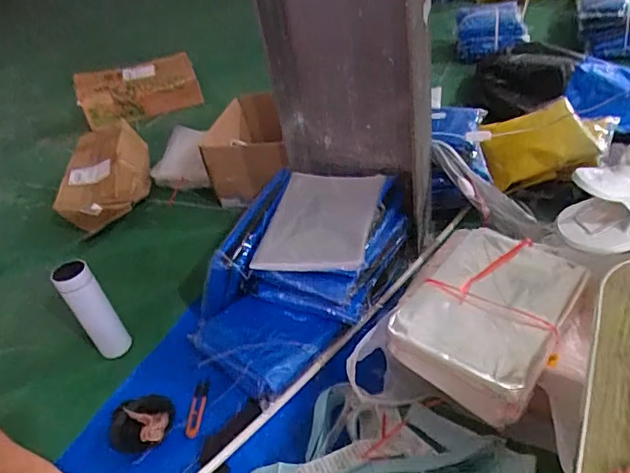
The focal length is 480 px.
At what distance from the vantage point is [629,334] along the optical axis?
1.212 ft

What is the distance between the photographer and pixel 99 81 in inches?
82.26

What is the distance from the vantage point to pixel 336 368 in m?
0.943

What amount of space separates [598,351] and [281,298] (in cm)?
70.7

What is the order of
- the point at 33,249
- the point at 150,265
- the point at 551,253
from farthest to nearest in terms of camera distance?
1. the point at 33,249
2. the point at 150,265
3. the point at 551,253

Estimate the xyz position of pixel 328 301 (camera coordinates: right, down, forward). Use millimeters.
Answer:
(27, 127, 941)

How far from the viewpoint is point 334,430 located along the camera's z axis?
33.58 inches

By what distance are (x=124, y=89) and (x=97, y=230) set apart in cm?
91.6

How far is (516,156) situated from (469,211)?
0.671 feet

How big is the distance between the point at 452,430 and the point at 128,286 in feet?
2.875

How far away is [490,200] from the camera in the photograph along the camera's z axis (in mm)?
1083

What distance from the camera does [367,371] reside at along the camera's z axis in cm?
93.7

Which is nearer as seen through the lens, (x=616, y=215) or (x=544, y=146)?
(x=616, y=215)

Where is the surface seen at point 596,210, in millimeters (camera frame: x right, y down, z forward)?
(319, -29, 529)

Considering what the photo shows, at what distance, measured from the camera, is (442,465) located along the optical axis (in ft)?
2.446

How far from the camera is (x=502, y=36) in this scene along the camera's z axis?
1.996 metres

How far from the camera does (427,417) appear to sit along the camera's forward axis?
82.4 centimetres

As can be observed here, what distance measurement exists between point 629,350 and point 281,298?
0.720 metres

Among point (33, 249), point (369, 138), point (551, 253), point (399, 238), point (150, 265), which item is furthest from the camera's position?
point (33, 249)

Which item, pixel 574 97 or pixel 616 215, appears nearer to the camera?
pixel 616 215

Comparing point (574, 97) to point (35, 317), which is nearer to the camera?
point (35, 317)

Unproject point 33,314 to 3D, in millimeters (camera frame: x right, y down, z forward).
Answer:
(-684, 190, 1220)

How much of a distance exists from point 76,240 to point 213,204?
0.415m
